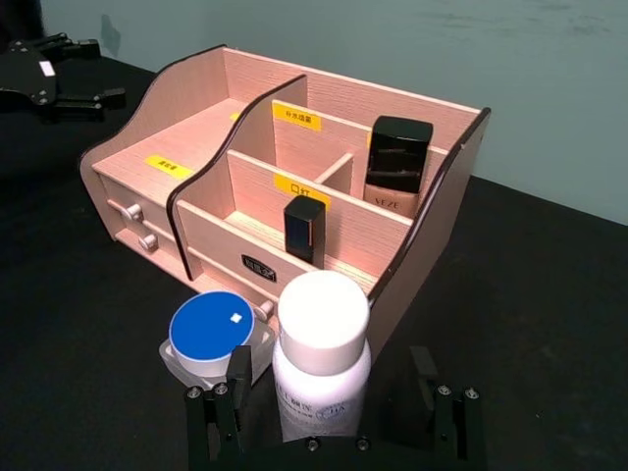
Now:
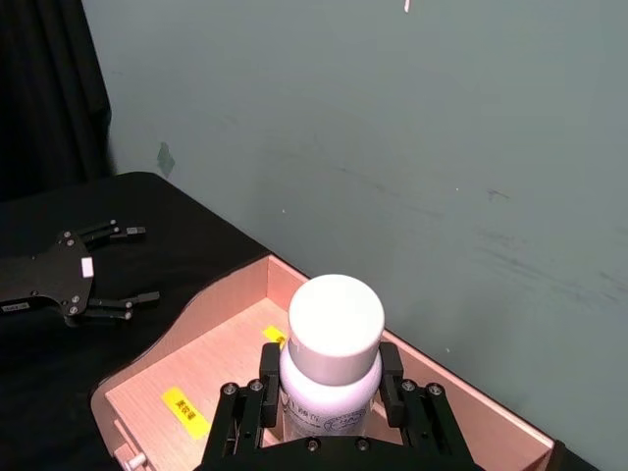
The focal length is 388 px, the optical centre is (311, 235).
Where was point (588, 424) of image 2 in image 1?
[527, 162]
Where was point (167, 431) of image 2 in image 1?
[154, 178]
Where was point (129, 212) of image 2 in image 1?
[84, 88]
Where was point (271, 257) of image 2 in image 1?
[225, 48]
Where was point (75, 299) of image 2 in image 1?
[42, 93]
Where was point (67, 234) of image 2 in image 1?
[18, 43]
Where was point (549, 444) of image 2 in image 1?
[477, 112]
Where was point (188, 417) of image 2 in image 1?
[171, 168]
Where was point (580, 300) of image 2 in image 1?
[510, 35]
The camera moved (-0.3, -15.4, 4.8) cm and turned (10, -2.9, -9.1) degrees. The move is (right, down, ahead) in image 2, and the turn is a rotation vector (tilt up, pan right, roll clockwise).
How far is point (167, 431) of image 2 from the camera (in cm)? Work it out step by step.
Same point in image 1: (154, 178)
Lens distortion: small
Without the rotation = (154, 178) rotated by (-10, 2.9, 9.1) degrees = (184, 225)
Parallax in y = 225 − 431 = -206 px
Pixels from centre = 225 − 235 = -10 px
Depth = (focal length × move down − pixels from centre × move ahead) ÷ parallax = (388 × (-15.4) − (-10) × 4.8) ÷ (-206) = (-5975.2 − (-48)) ÷ (-206) = -5927.2 ÷ (-206) = 28.8 cm
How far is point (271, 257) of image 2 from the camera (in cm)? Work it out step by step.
Same point in image 1: (225, 48)
Lens distortion: small
Without the rotation = (225, 48) rotated by (-10, 2.9, 9.1) degrees = (273, 118)
Parallax in y = 118 − 257 = -139 px
Pixels from centre = 118 − 235 = -117 px
Depth = (focal length × move down − pixels from centre × move ahead) ÷ parallax = (388 × (-15.4) − (-117) × 4.8) ÷ (-139) = (-5975.2 − (-561.6)) ÷ (-139) = -5413.6 ÷ (-139) = 38.9 cm
